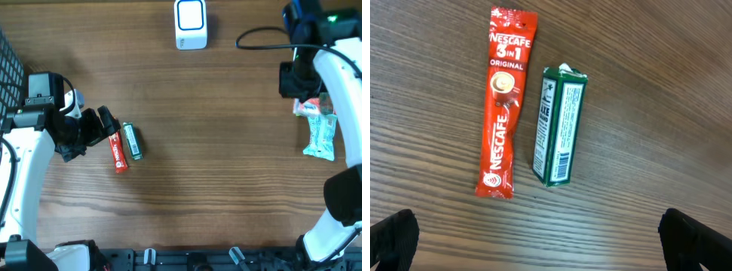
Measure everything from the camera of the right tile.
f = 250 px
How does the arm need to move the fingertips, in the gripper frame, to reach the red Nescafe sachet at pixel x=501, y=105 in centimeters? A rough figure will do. 3 to the left, then 1 up, then 12 forward
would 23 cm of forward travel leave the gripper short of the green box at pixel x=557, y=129 no
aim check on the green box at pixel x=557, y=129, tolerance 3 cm yes
